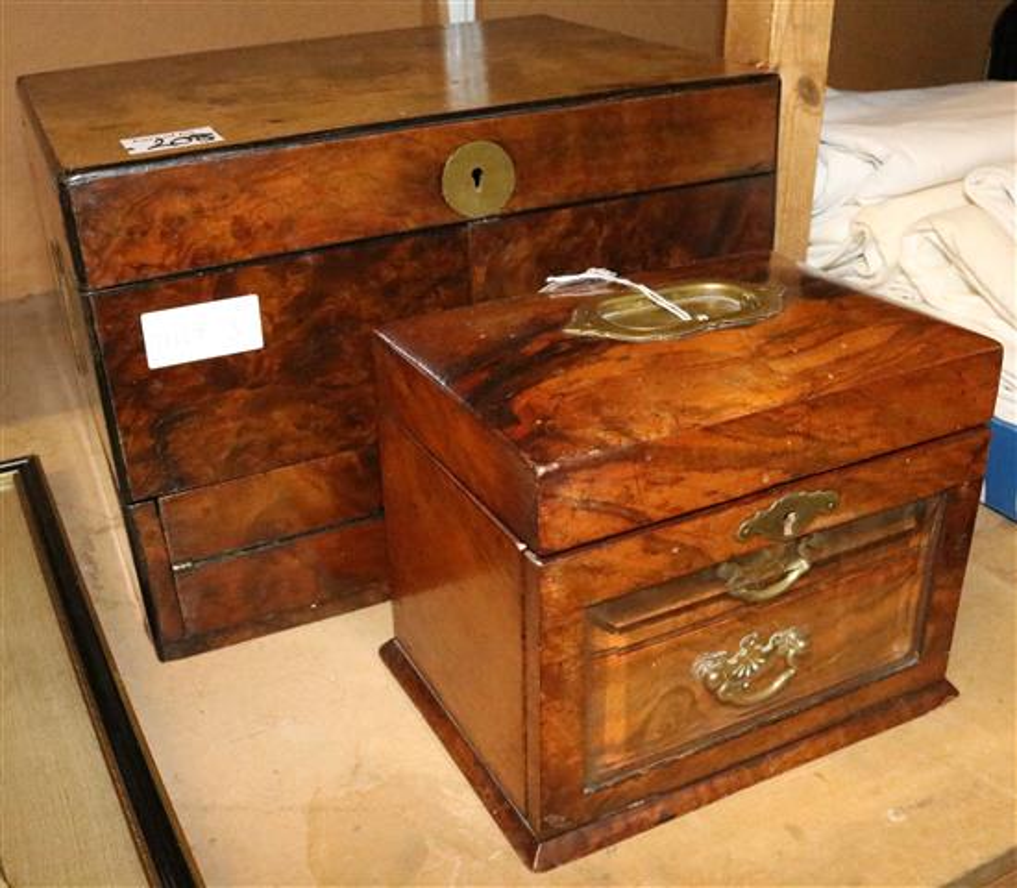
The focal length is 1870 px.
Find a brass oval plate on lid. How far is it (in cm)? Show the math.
Position in the image: (670, 326)
Edge pixels: (564, 328), (781, 298)
Size in pixels = √((781 - 564)² + (328 - 298)²) = 219 px
Actual size ≈ 8.9 cm
Depth = focal length · actual size / size in pixels = 1870 · 8.9 / 219 = 76.0 cm
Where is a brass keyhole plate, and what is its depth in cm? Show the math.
Position in the image: (477, 178)
Edge pixels: (459, 213), (500, 145)
Size in pixels = √((500 - 459)² + (213 - 145)²) = 79 px
Actual size ≈ 3.5 cm
Depth = focal length · actual size / size in pixels = 1870 · 3.5 / 79 = 82.8 cm
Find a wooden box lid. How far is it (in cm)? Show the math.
Position in the image: (379, 139)
Edge pixels: (41, 172), (773, 100)
Size in pixels = √((773 - 41)² + (172 - 100)²) = 736 px
Actual size ≈ 32.4 cm
Depth = focal length · actual size / size in pixels = 1870 · 32.4 / 736 = 82.3 cm
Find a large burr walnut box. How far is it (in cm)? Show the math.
Position in the image: (337, 250)
Edge pixels: (104, 422), (675, 50)
Size in pixels = √((675 - 104)² + (422 - 50)²) = 681 px
Actual size ≈ 30.0 cm
Depth = focal length · actual size / size in pixels = 1870 · 30.0 / 681 = 82.4 cm
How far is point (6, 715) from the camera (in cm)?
80.7
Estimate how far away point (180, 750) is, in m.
0.791
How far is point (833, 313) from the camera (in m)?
0.758
